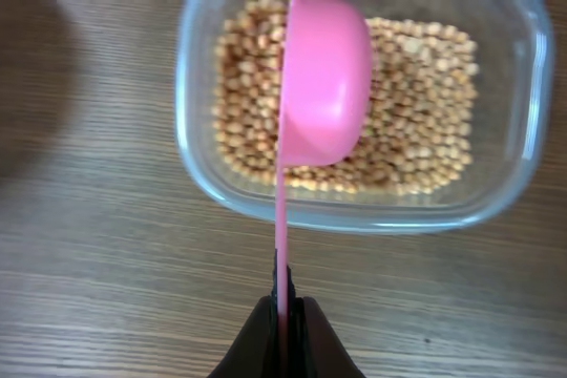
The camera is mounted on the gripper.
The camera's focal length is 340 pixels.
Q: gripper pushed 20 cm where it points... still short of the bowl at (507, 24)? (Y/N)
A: N
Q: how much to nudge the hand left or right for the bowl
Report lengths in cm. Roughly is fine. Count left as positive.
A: -10
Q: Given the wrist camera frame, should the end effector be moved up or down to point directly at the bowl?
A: up
